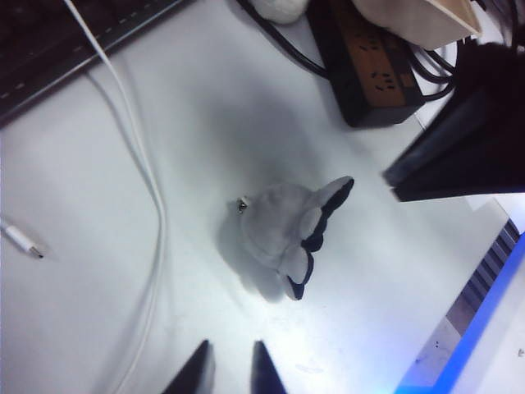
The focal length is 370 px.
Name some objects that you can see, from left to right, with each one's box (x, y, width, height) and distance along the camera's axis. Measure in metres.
1. black keyboard: [0, 0, 184, 124], 0.232 m
2. white cable: [64, 0, 103, 393], 0.269 m
3. black power cable: [236, 0, 92, 79], 0.345 m
4. white plush toy: [238, 176, 116, 124], 0.239 m
5. black power strip: [307, 0, 118, 127], 0.330 m
6. beige plastic container: [353, 0, 129, 50], 0.334 m
7. black power cable: [406, 44, 45, 40], 0.407 m
8. black power cable: [426, 51, 29, 23], 0.422 m

